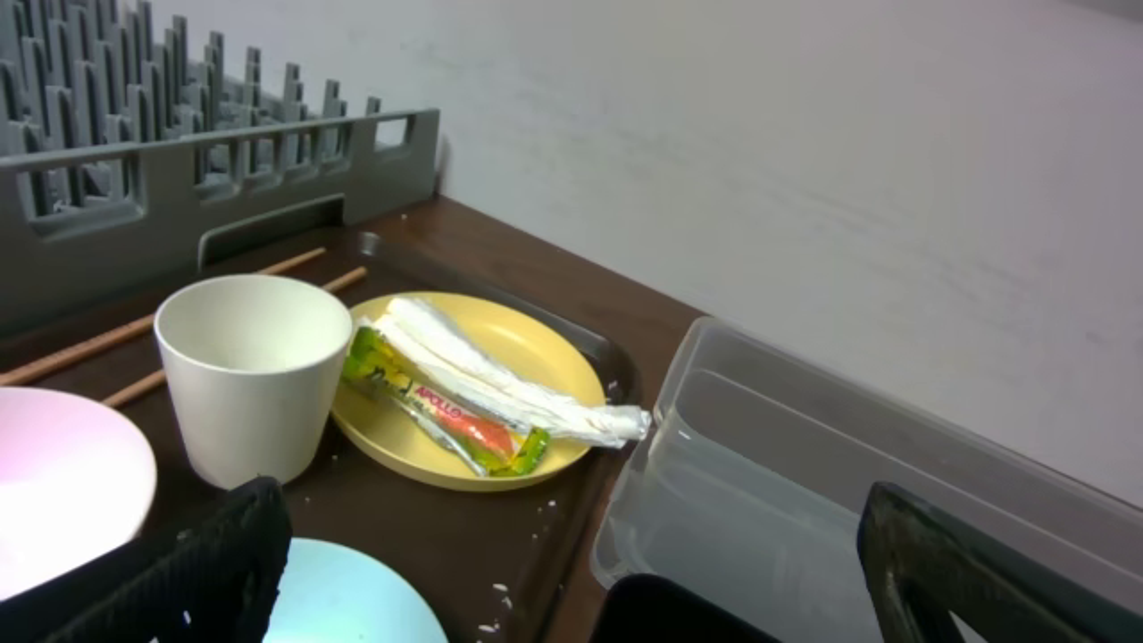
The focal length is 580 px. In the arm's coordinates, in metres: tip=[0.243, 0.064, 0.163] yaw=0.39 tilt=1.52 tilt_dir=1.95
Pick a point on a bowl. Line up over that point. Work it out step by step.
Bowl: at (77, 458)
Going straight down, the gripper lands: below the picture
Error right in the picture ≈ -0.170 m
Error up in the picture ≈ 0.110 m
Picture right, in the arm's axes = (cos(yaw), sin(yaw)) = (cos(0.39), sin(0.39)) = (0.925, 0.380)
Picture up, in the arm's axes = (-sin(yaw), cos(yaw)) = (-0.380, 0.925)
Move = error right × picture right + error up × picture up = -0.170 × (0.925, 0.380) + 0.110 × (-0.380, 0.925) = (-0.199, 0.037) m
Goal = tip + move = (0.243, 0.064) + (-0.199, 0.037) = (0.044, 0.101) m
Distance to move = √((-0.199)² + 0.037²) = 0.202 m
Lined up to begin with (within 0.02 m)? 0.202 ≥ 0.02, so no
